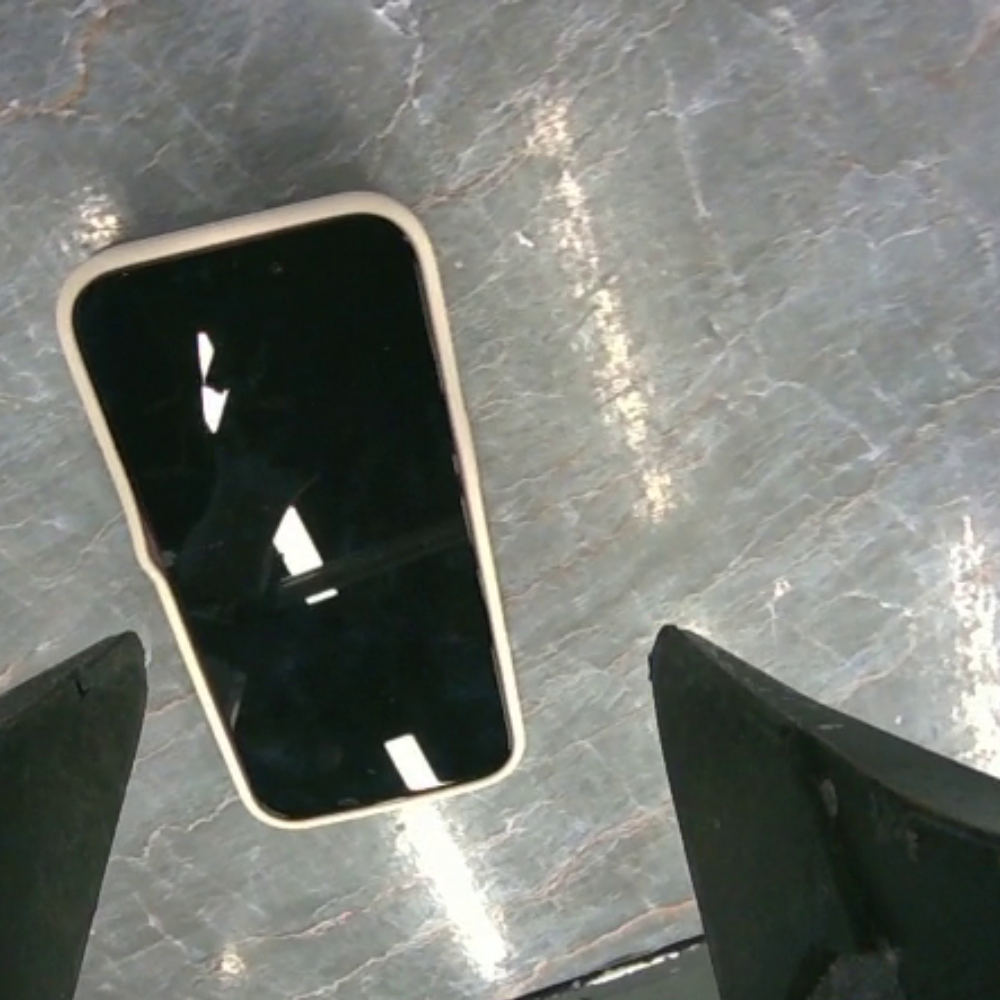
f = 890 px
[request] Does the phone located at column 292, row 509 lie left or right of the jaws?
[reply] Hmm, left.
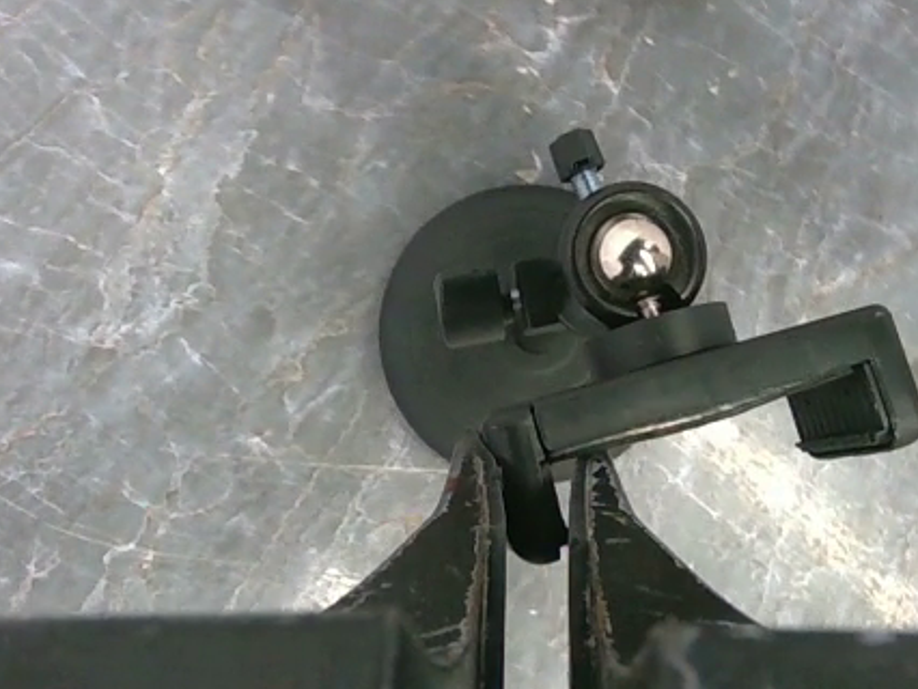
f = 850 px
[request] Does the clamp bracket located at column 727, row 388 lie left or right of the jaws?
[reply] Hmm, right.
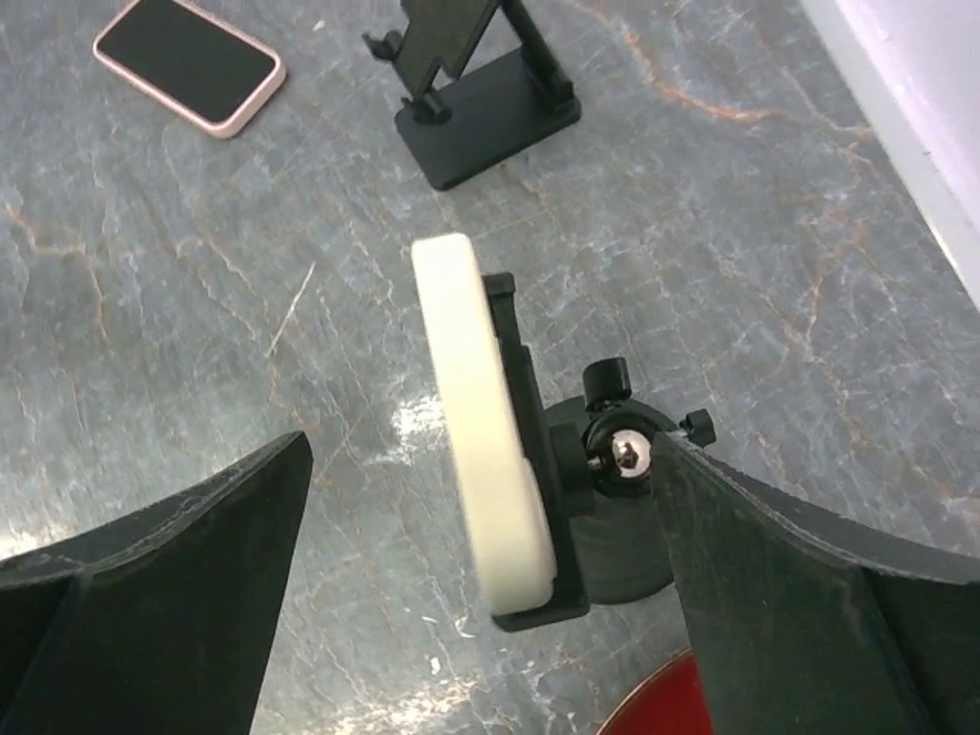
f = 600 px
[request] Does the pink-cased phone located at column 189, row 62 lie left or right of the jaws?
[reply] Hmm, left.
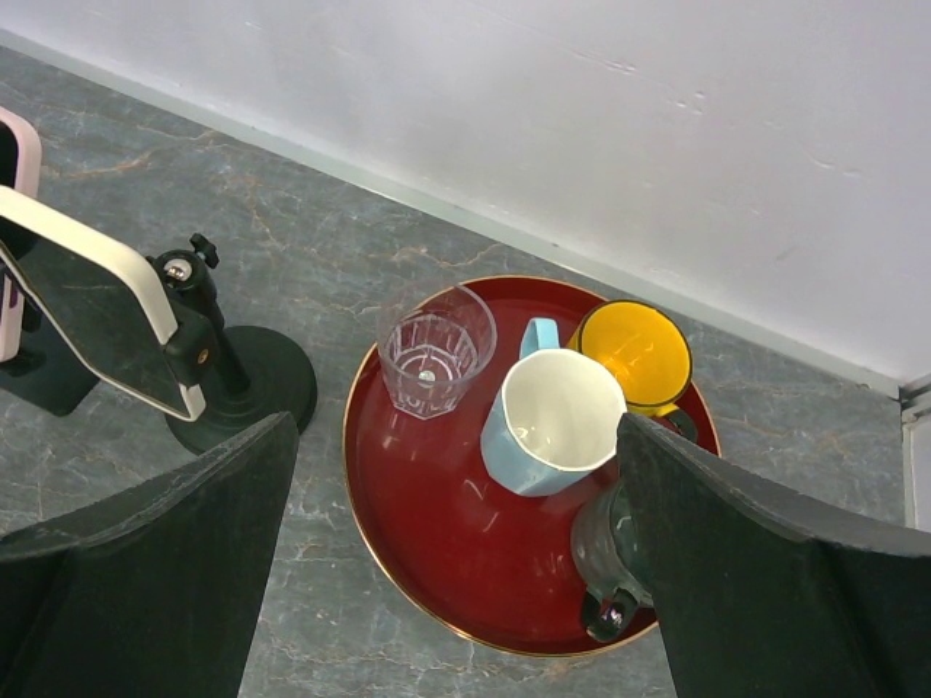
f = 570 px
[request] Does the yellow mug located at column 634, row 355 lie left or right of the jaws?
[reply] Hmm, right.
